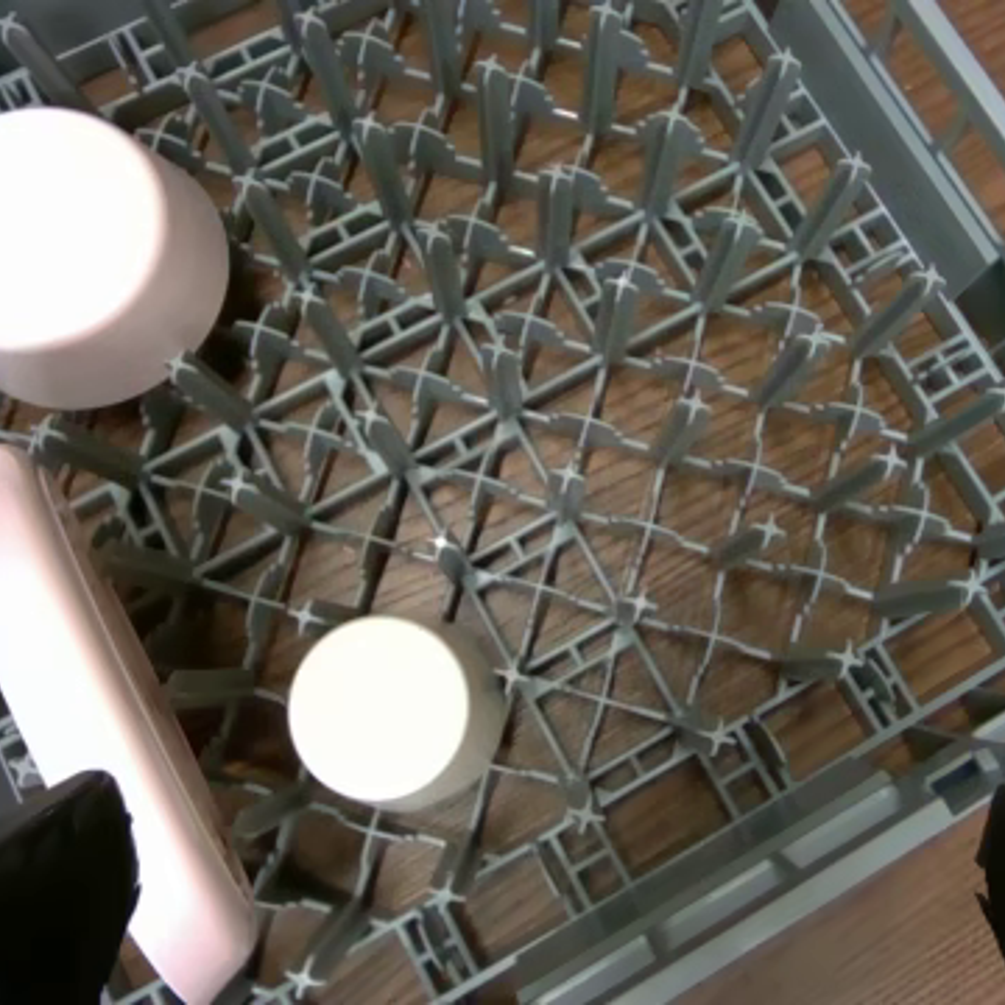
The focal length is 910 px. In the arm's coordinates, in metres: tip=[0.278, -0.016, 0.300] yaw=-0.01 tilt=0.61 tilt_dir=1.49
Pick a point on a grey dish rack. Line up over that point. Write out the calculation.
Grey dish rack: at (891, 512)
Where the gripper would land: (528, 703)
Error right in the image: about 0.156 m
Error up in the image: about 0.083 m
Image right, in the arm's axes = (cos(yaw), sin(yaw)) = (cos(-0.01), sin(-0.01)) = (1.000, -0.010)
Image up, in the arm's axes = (-sin(yaw), cos(yaw)) = (0.010, 1.000)
Move = error right * image right + error up * image up = 0.156 * (1.000, -0.010) + 0.083 * (0.010, 1.000) = (0.157, 0.081) m
New position = tip + move = (0.278, -0.016) + (0.157, 0.081) = (0.435, 0.065) m
Length of the move = sqrt(0.157^2 + 0.081^2) = 0.177 m
Lined up before the move (within 0.02 m)? 0.177 >= 0.02, so no
